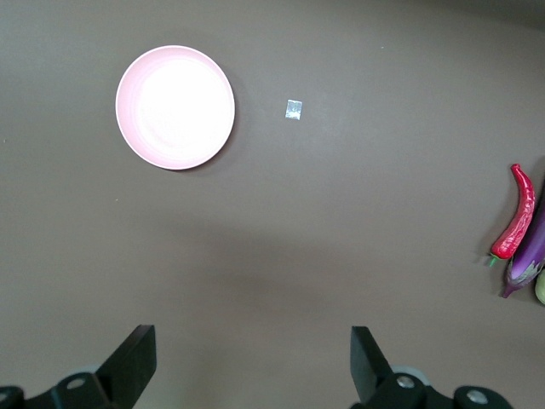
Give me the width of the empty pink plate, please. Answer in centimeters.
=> 19.9 cm
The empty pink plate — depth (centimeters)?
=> 55.6 cm
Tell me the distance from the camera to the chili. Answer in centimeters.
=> 53.6 cm
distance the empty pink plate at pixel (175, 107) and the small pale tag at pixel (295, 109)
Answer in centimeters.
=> 20.1 cm
